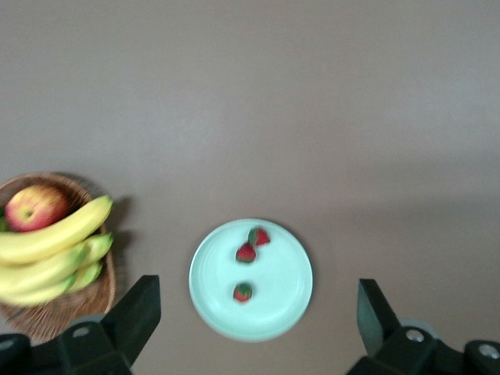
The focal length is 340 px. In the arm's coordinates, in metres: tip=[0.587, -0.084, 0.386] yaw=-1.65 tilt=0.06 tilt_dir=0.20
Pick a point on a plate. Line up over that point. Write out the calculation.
Plate: pixel (279, 275)
Where the gripper would land: (279, 202)
Gap right in the picture ≈ -0.002 m
Gap up in the picture ≈ -0.123 m
Picture right, in the arm's axes = (cos(yaw), sin(yaw)) = (cos(-1.65), sin(-1.65)) = (-0.079, -0.997)
Picture up, in the arm's axes = (-sin(yaw), cos(yaw)) = (0.997, -0.079)
Move = gap right * picture right + gap up * picture up = -0.002 * (-0.079, -0.997) + (-0.123) * (0.997, -0.079) = (-0.122, 0.012) m
New position = tip + move = (0.587, -0.084) + (-0.122, 0.012) = (0.465, -0.072) m
Length of the move = sqrt((-0.122)^2 + 0.012^2) = 0.123 m
Lined up before the move (within 0.02 m)? 0.123 >= 0.02, so no
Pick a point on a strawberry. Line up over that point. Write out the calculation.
Strawberry: pixel (257, 238)
Where the gripper would land: (279, 202)
Gap right in the picture ≈ -0.035 m
Gap up in the picture ≈ -0.054 m
Picture right, in the arm's axes = (cos(yaw), sin(yaw)) = (cos(-1.65), sin(-1.65)) = (-0.079, -0.997)
Picture up, in the arm's axes = (-sin(yaw), cos(yaw)) = (0.997, -0.079)
Move = gap right * picture right + gap up * picture up = -0.035 * (-0.079, -0.997) + (-0.054) * (0.997, -0.079) = (-0.051, 0.039) m
New position = tip + move = (0.587, -0.084) + (-0.051, 0.039) = (0.536, -0.045) m
Length of the move = sqrt((-0.051)^2 + 0.039^2) = 0.064 m
Lined up before the move (within 0.02 m)? 0.064 >= 0.02, so no
